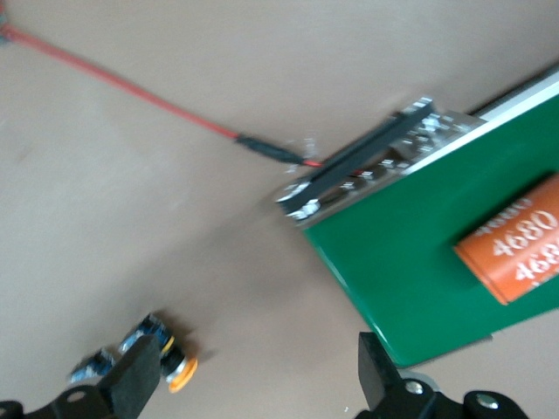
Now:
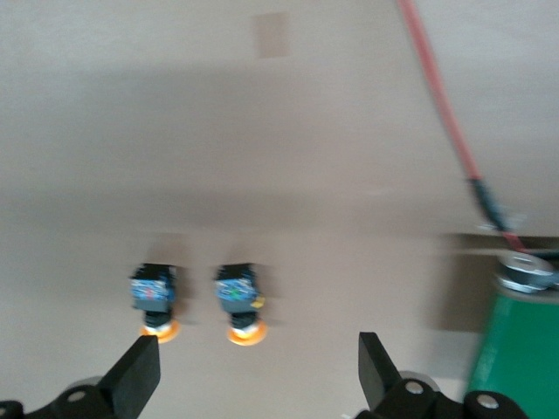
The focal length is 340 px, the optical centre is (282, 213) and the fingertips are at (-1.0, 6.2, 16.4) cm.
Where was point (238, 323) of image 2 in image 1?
[165, 370]
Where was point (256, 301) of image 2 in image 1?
[167, 344]
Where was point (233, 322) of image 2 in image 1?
[161, 372]
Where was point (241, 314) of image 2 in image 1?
[165, 361]
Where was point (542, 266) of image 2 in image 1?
[304, 182]
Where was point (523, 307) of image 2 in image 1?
[318, 230]
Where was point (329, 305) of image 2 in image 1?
[235, 314]
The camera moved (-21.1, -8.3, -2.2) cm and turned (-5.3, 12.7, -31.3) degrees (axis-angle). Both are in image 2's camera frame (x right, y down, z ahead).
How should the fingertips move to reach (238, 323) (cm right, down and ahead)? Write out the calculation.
Same point in image 1: (165, 370)
Lens distortion: small
With the camera's turn undone = (165, 370) rotated by (5.3, -12.7, 31.3) degrees = (14, 241)
Disparity in x = 14 - 238 = -224 px
Pixels from centre = 14 - 282 = -268 px
Depth = (focal length × move right - pixels from centre × move ahead) / disparity = (340 × (-21.1) - (-268) × (-2.2)) / (-224) = (-7174 - 589.6) / (-224) = -7763.6 / (-224) = 34.7 cm
Right of the camera = (x - centre x) × depth / focal length = (238 - 282) × 34.7 / 340 = -4.5 cm
Down from the camera = (y - centre y) × depth / focal length = (323 - 213) × 34.7 / 340 = 11.2 cm
From the fingertips = (right, down, depth) - fingertips = (-4.5, 11.2, 34.7) - (-1.0, 6.2, 16.4) = (-3.5, 5.0, 18.3) cm
Between the fingers? no
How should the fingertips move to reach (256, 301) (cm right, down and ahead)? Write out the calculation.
Same point in image 1: (167, 344)
Lens distortion: small
With the camera's turn undone = (167, 344) rotated by (5.3, -12.7, 31.3) degrees = (31, 217)
Disparity in x = 31 - 256 = -225 px
Pixels from centre = 31 - 282 = -251 px
Depth = (focal length × move right - pixels from centre × move ahead) / disparity = (340 × (-21.1) - (-251) × (-2.2)) / (-225) = (-7174 - 552.2) / (-225) = -7726.2 / (-225) = 34.3 cm
Right of the camera = (x - centre x) × depth / focal length = (256 - 282) × 34.3 / 340 = -2.6 cm
Down from the camera = (y - centre y) × depth / focal length = (301 - 213) × 34.3 / 340 = 8.9 cm
From the fingertips = (right, down, depth) - fingertips = (-2.6, 8.9, 34.3) - (-1.0, 6.2, 16.4) = (-1.6, 2.7, 17.9) cm
Between the fingers? no
